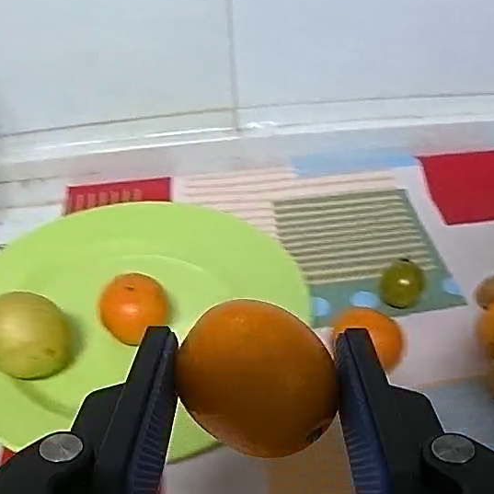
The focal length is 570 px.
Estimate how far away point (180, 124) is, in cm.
45.5
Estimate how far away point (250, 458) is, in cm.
25.1
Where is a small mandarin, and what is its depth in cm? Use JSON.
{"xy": [133, 306], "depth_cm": 30.0}
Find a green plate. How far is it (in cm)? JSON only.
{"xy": [212, 246], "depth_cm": 37.6}
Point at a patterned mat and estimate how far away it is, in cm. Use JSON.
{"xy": [493, 187], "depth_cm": 43.7}
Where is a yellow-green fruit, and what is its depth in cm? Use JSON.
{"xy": [25, 334], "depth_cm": 26.8}
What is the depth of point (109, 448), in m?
0.080
